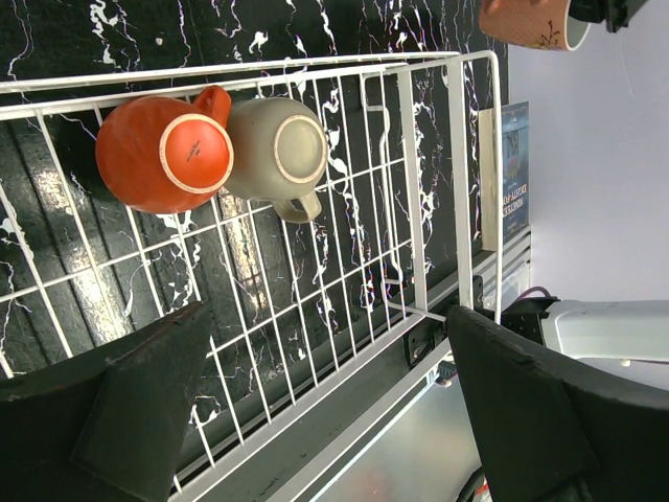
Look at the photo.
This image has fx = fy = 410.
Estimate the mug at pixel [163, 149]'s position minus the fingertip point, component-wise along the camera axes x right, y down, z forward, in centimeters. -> [-7.7, -6.8, 3.6]
